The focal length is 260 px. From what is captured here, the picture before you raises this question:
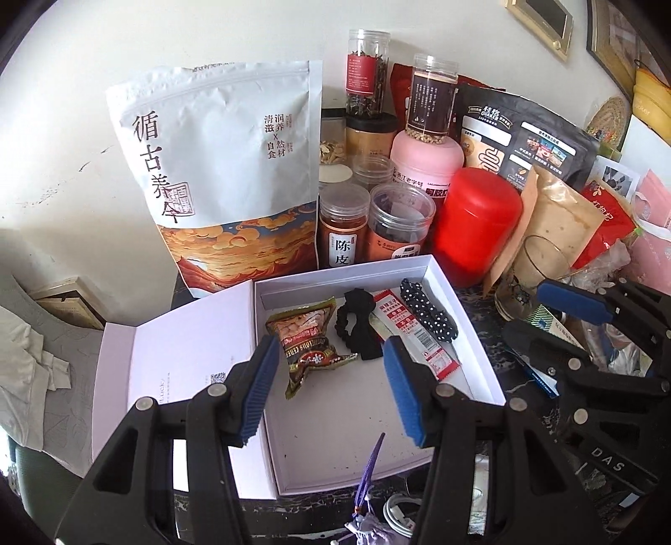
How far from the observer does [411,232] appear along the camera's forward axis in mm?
289

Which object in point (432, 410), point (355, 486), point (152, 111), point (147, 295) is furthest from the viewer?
point (147, 295)

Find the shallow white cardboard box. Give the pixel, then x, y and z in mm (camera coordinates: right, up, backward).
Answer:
(470, 336), at (150, -72, -245)

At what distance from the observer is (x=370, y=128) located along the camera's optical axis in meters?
0.328

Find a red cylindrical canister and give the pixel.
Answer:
(474, 227)

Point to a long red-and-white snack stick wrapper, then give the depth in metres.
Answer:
[413,336], 0.288 metres

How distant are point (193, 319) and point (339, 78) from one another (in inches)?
15.53

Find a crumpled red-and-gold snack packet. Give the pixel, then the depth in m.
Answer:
(308, 348), 0.231 m

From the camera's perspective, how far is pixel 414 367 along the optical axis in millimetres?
94

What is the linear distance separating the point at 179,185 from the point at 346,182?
0.642 feet

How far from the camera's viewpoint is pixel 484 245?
0.283 m

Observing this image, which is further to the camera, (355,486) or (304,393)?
(304,393)

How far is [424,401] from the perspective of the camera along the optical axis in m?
0.073

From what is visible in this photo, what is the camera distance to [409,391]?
0.082 metres

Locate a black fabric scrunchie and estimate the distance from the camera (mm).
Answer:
(357, 325), 291 mm

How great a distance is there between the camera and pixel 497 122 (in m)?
0.270

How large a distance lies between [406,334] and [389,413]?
9.4 cm

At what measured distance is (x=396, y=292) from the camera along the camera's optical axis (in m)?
0.339

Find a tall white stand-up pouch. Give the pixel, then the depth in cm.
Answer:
[222,168], 19.8 cm

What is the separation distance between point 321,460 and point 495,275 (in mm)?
319

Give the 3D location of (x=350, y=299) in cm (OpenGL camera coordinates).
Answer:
(2.2, -3.5, -31.0)

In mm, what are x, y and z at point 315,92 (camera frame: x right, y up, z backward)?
(-13, 146, -175)
